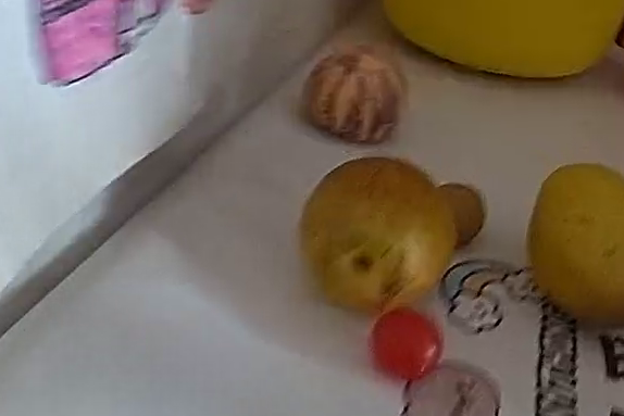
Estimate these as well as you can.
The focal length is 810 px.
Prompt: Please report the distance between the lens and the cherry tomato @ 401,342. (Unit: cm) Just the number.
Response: 25.1

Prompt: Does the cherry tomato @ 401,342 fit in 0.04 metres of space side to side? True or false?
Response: True

